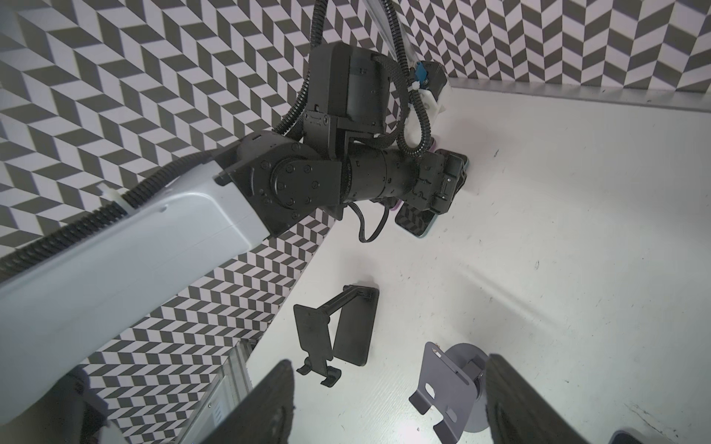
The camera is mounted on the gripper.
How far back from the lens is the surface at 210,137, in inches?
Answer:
Depth: 15.4 inches.
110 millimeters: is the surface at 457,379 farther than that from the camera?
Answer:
yes
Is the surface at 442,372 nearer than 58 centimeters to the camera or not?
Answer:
yes
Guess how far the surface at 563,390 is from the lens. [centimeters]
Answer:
Maybe 24.9 centimeters.
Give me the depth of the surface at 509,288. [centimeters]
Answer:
The surface at 509,288 sits about 30.8 centimeters away.
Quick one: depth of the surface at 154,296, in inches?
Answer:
6.1 inches, roughly.
